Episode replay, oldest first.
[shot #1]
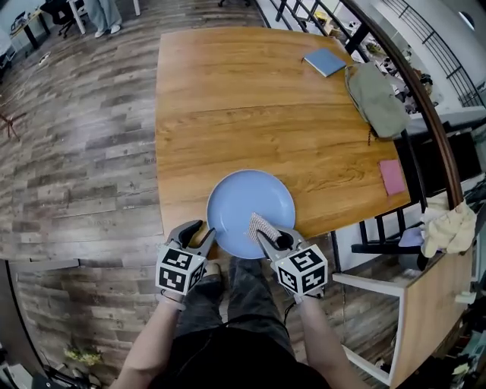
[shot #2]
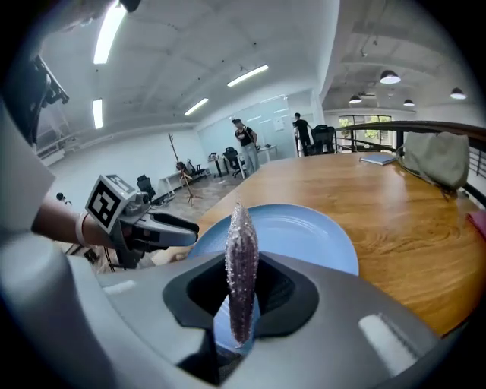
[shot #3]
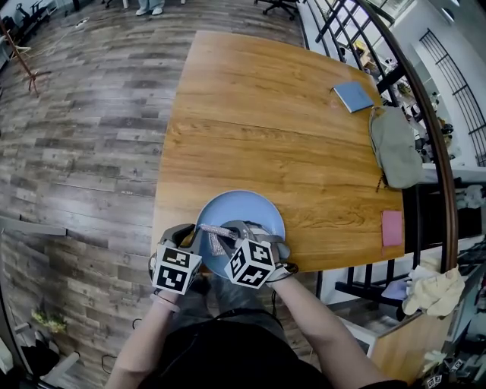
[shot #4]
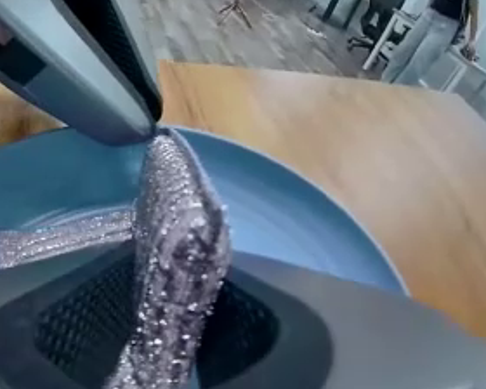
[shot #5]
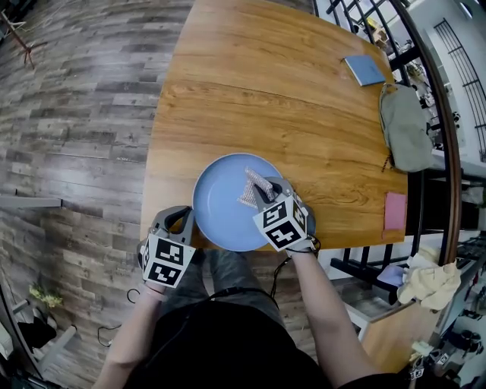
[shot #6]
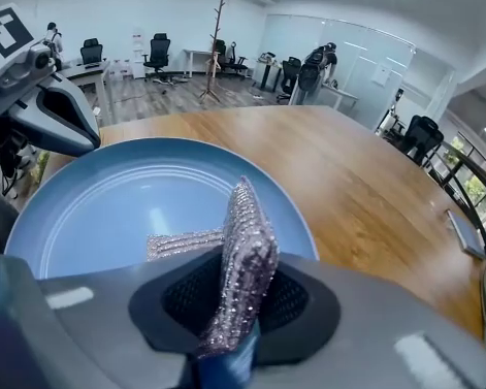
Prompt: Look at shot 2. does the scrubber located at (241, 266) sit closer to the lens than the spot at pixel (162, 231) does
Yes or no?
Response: Yes

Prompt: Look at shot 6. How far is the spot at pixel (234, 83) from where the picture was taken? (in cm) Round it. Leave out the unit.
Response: 356

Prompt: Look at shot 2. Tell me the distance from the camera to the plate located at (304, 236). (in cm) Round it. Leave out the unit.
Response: 18

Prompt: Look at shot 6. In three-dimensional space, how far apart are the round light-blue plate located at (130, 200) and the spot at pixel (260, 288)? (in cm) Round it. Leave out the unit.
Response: 15

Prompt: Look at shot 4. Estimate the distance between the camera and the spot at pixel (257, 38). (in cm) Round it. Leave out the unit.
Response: 228

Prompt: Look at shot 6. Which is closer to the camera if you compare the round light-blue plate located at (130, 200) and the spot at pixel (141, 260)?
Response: spot at pixel (141, 260)

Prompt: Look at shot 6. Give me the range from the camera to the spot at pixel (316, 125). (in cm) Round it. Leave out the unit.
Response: 40

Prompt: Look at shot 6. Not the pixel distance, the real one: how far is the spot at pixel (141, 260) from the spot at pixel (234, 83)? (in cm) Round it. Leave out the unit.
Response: 460

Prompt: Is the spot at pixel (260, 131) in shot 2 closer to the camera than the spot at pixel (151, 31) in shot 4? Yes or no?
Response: No

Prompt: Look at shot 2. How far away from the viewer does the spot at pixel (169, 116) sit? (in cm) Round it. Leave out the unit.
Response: 353

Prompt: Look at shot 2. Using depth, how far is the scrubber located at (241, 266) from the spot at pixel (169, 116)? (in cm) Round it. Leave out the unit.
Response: 551

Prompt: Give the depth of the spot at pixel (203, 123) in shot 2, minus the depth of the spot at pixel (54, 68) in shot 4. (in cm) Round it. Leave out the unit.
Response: 444

